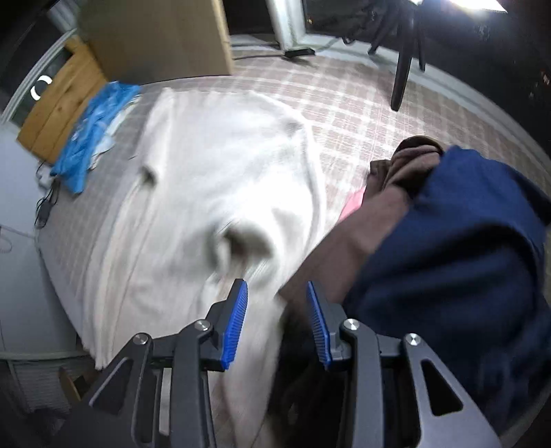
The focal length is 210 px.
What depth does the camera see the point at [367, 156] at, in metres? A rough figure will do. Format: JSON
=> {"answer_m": 0.28}
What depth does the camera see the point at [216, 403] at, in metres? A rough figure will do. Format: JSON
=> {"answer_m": 0.23}
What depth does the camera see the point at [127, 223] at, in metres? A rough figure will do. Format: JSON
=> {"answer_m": 0.33}
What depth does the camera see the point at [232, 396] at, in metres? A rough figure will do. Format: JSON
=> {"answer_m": 0.23}
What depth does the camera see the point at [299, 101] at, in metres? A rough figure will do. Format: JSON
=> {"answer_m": 0.33}
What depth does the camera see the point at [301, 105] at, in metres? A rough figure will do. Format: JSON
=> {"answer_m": 0.33}
